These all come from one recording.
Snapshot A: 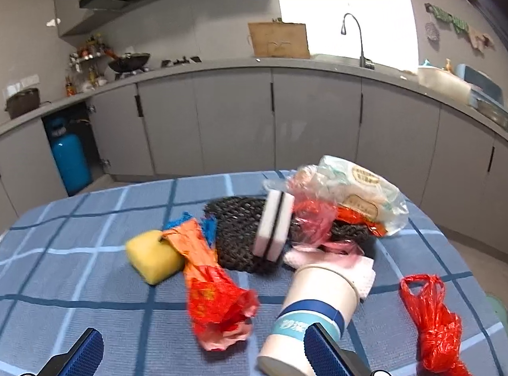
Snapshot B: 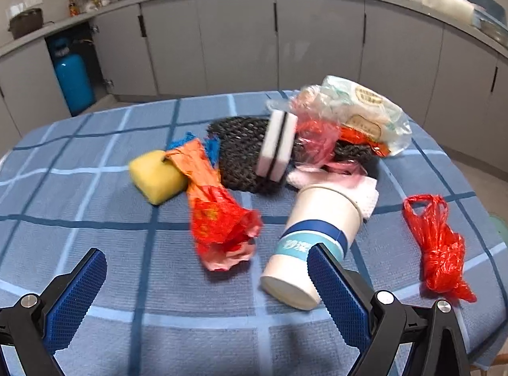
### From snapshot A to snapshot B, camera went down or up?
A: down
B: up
A

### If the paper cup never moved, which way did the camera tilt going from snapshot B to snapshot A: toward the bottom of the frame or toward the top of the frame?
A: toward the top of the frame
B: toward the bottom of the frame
A

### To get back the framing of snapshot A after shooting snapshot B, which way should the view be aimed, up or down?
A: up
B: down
A

